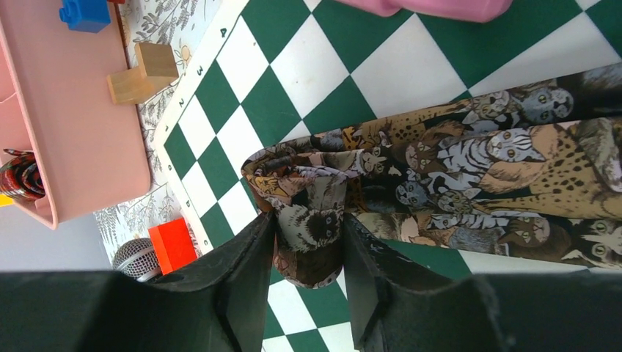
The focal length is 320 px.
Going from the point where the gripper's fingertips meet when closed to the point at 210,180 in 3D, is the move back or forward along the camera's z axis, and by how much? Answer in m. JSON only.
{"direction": "forward", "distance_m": 0.094}

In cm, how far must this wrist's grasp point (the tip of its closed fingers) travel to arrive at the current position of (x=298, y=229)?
2.4

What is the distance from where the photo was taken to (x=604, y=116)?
9.0 centimetres

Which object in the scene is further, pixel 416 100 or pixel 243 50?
pixel 243 50

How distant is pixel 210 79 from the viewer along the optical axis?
21.4cm

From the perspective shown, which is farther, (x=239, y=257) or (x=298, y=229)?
(x=298, y=229)

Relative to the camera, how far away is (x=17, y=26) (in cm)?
22.2

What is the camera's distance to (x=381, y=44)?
0.134m

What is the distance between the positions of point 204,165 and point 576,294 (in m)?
0.240

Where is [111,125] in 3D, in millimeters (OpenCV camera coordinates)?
(-177, -47, 276)

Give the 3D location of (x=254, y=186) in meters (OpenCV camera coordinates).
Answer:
(-0.025, 0.003, 0.134)

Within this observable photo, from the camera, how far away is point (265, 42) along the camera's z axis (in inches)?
6.88

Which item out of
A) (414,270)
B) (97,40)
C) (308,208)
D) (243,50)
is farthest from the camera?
(97,40)

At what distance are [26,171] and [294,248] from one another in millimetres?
364

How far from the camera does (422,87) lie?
0.127 metres

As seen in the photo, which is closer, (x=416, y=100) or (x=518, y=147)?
(x=518, y=147)

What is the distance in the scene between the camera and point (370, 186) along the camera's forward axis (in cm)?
13.9

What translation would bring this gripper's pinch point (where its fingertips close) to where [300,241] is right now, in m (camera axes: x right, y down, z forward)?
(-0.003, 0.006, -0.022)

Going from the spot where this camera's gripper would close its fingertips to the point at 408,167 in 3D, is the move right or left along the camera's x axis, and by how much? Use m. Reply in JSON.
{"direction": "right", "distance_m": 0.040}

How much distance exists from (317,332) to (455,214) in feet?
0.424

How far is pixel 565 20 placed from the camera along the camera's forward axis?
0.314ft

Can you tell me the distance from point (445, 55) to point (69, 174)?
282 millimetres

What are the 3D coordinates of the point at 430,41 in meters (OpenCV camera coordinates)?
(0.046, -0.053, 0.121)

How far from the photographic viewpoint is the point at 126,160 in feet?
0.944

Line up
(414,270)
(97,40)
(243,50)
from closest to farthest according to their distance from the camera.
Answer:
(414,270) < (243,50) < (97,40)

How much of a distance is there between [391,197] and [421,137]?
0.028 metres

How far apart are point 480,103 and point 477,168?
2.3 cm
